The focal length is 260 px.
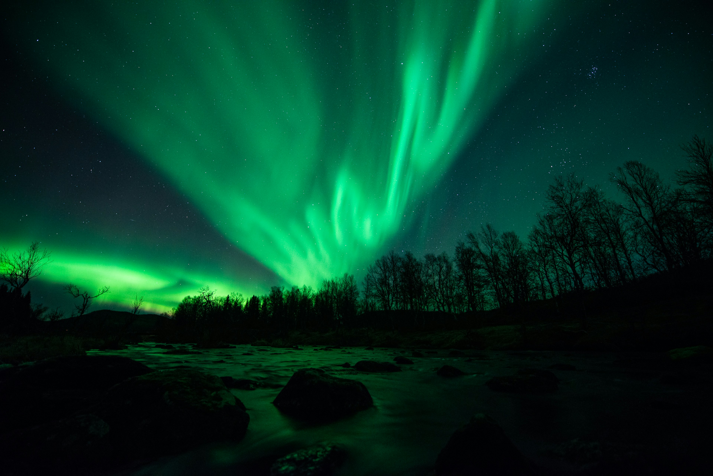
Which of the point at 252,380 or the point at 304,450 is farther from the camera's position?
the point at 252,380

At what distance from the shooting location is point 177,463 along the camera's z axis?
10.6 ft

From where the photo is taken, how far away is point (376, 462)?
352cm

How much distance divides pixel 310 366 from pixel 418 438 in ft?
35.5

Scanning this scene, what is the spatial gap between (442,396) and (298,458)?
5528 mm

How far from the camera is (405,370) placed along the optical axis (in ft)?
39.9

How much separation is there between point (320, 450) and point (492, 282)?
4838cm

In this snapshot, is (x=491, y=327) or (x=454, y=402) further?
(x=491, y=327)

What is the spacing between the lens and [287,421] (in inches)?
196

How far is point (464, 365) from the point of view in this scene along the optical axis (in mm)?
13453

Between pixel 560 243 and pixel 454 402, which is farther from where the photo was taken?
pixel 560 243

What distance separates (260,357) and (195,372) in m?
15.3

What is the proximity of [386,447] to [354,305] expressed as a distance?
70.7 meters

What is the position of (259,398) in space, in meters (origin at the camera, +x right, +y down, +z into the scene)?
(-2.50, 4.15, 6.81)

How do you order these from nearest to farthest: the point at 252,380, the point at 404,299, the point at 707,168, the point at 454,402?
1. the point at 454,402
2. the point at 252,380
3. the point at 707,168
4. the point at 404,299

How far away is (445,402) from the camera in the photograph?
22.2 feet

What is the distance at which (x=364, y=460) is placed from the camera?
3.56 meters

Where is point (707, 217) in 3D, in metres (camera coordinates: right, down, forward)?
(24.98, -1.45, 18.73)

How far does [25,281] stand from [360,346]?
1596 inches

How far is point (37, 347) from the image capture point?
53.2 feet

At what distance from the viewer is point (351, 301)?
72.2 m

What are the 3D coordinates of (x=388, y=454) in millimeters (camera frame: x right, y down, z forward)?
(464, 3135, 3809)

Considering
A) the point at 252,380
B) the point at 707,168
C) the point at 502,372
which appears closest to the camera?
the point at 252,380
